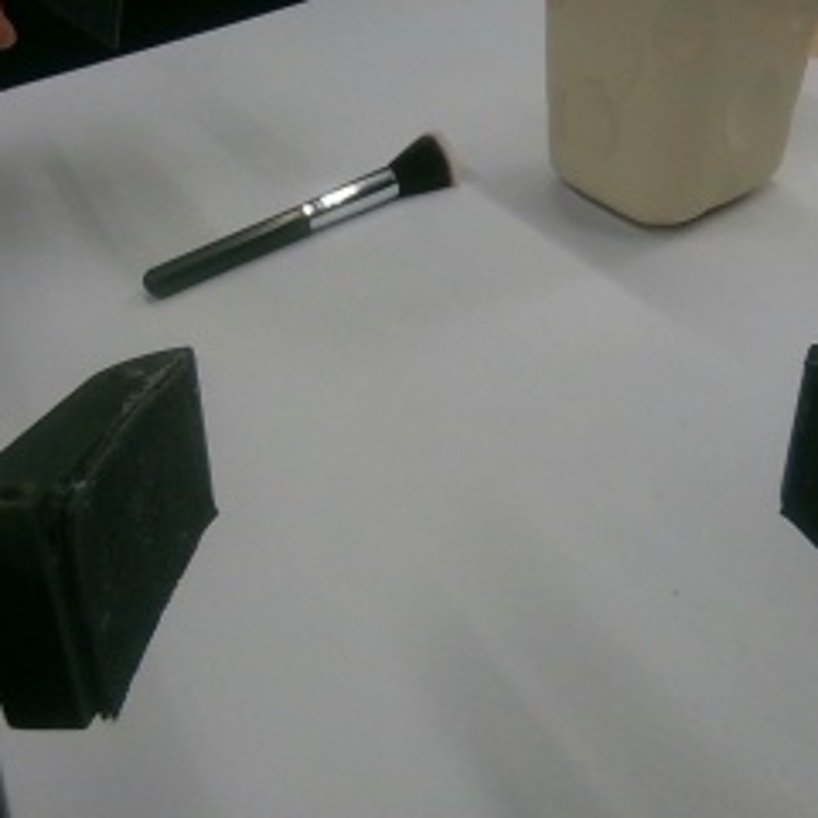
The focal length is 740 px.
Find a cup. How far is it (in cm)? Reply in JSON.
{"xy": [673, 93], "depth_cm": 26.3}
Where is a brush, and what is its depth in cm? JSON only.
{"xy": [294, 213], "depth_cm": 32.6}
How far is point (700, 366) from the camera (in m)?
0.249
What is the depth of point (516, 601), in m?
0.195
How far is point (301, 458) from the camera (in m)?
0.238
